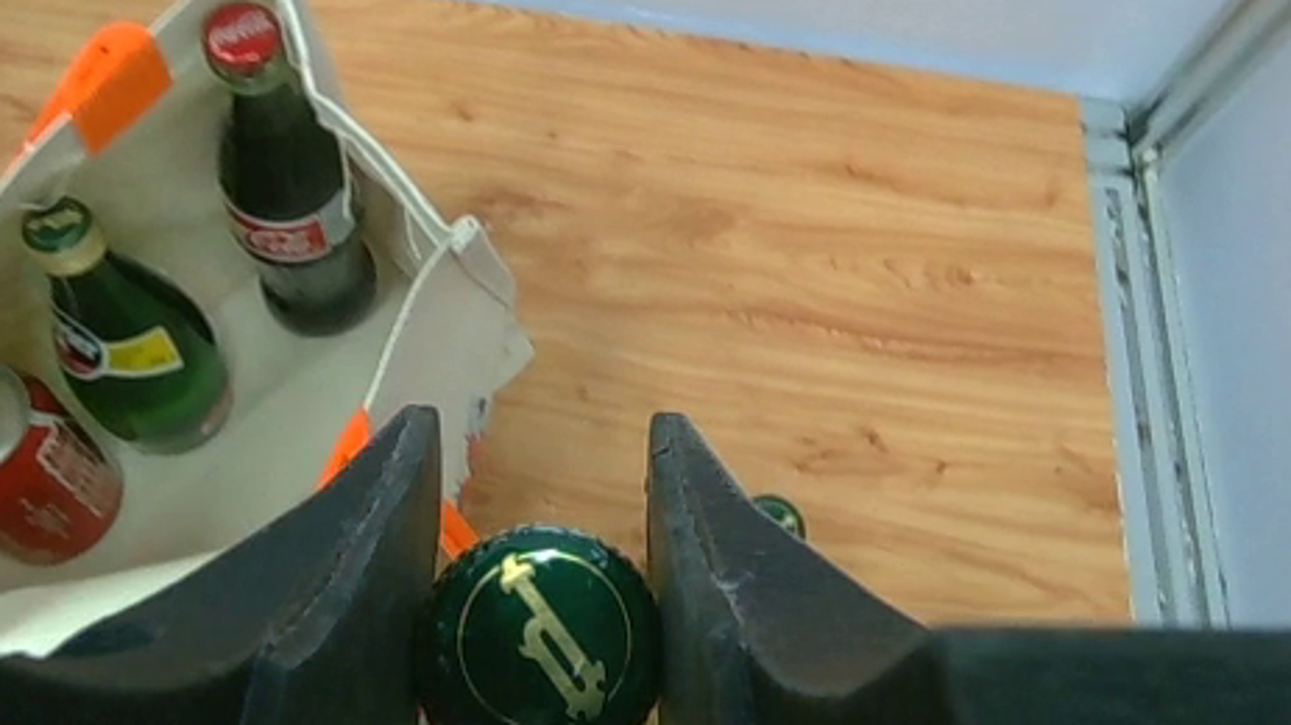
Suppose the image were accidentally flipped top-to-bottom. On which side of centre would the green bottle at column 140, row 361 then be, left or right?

left

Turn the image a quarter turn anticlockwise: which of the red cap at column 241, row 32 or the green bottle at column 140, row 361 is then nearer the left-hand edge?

the red cap

